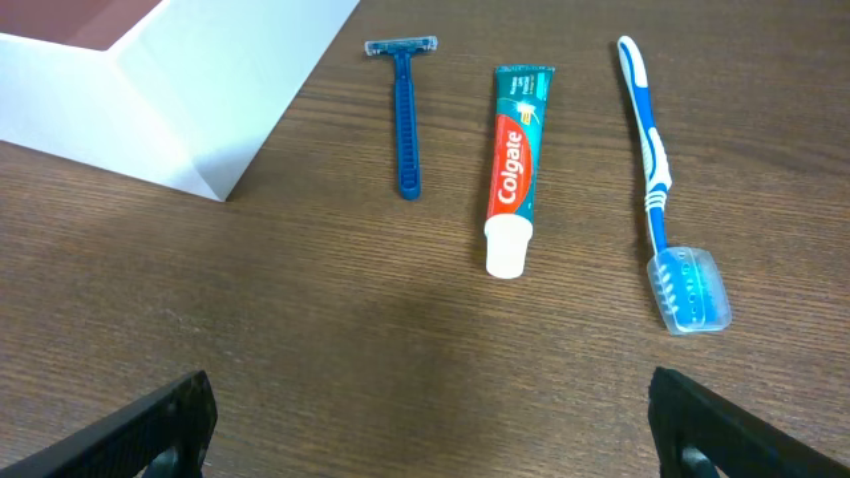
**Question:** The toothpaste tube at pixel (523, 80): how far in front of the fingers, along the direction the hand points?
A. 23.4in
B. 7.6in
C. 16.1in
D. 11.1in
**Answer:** B

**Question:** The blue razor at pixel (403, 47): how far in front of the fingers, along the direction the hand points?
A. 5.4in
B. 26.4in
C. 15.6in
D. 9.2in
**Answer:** D

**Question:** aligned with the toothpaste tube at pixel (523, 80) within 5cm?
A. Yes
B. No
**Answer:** B

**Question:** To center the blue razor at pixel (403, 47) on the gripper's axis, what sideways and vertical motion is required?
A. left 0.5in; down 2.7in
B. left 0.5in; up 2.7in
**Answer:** B

